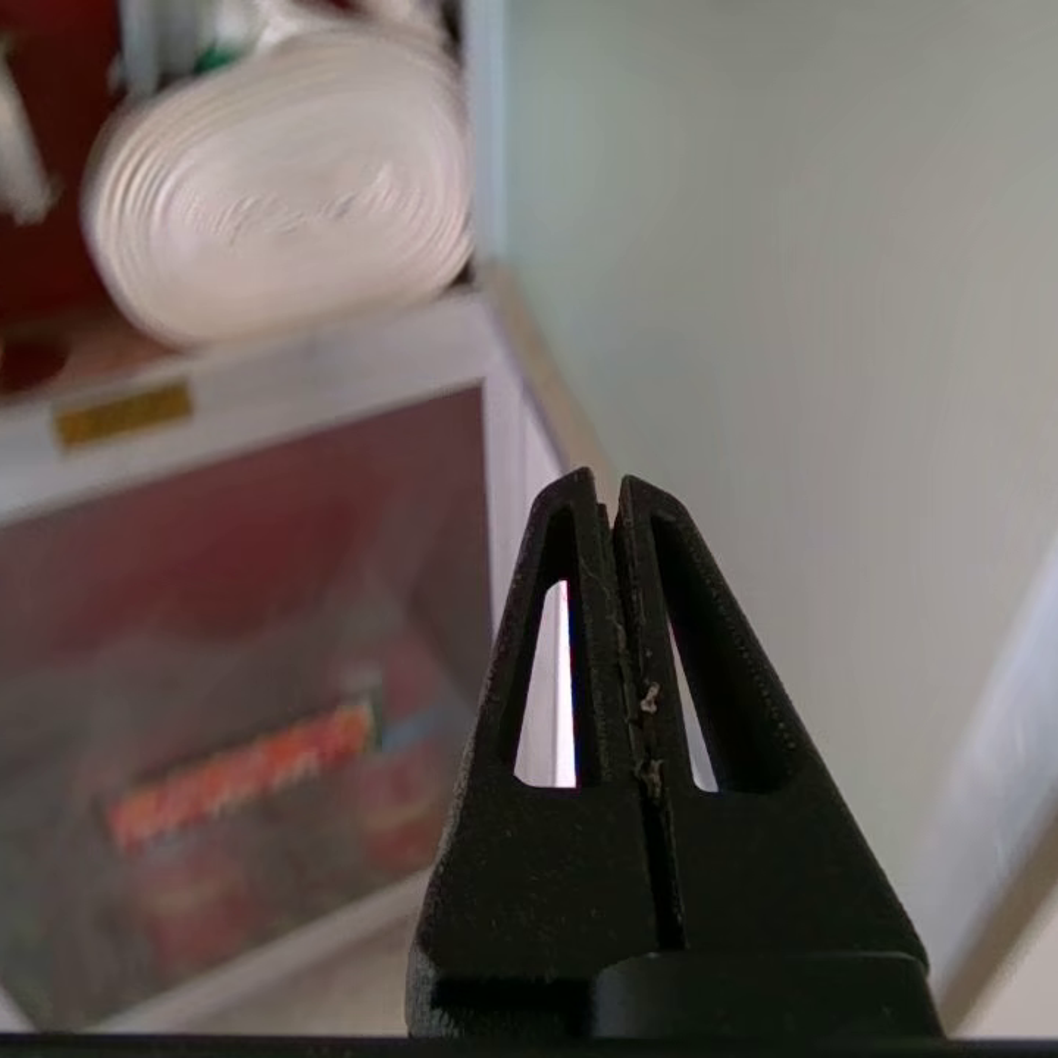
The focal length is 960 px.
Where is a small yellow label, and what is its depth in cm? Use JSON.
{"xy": [88, 423], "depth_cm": 65.6}
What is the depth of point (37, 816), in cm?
83.2
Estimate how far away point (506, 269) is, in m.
0.707
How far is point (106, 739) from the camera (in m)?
0.824
